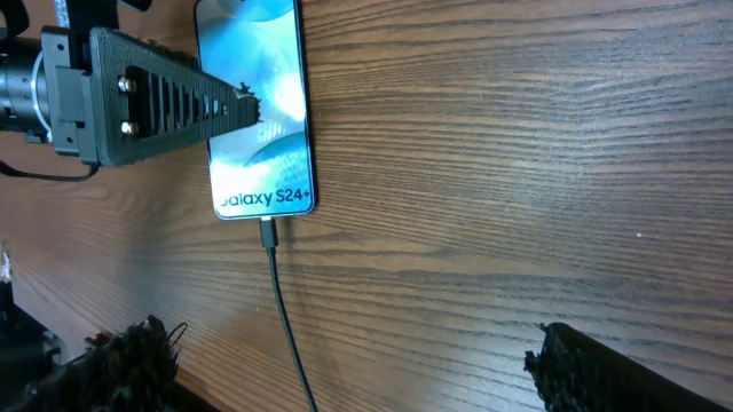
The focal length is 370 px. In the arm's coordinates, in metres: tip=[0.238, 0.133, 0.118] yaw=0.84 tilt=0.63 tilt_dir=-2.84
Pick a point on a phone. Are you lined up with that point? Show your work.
Phone: at (247, 30)
Going straight down, the gripper lands at: (490, 244)
Offset right in the picture ≈ -0.176 m
Offset up in the picture ≈ 0.139 m
Picture right, in the arm's axes = (cos(yaw), sin(yaw)) = (cos(0.84), sin(0.84)) = (0.667, 0.745)
Picture up, in the arm's axes = (-sin(yaw), cos(yaw)) = (-0.745, 0.667)
Move = offset right · picture right + offset up · picture up = -0.176 · (0.667, 0.745) + 0.139 · (-0.745, 0.667) = (-0.221, -0.038) m
New position = tip + move = (0.238, 0.133) + (-0.221, -0.038) = (0.017, 0.095) m
Distance to move = √((-0.221)² + (-0.038)²) = 0.224 m
Lined up (within 0.02 m)? 0.224 ≥ 0.02, so no
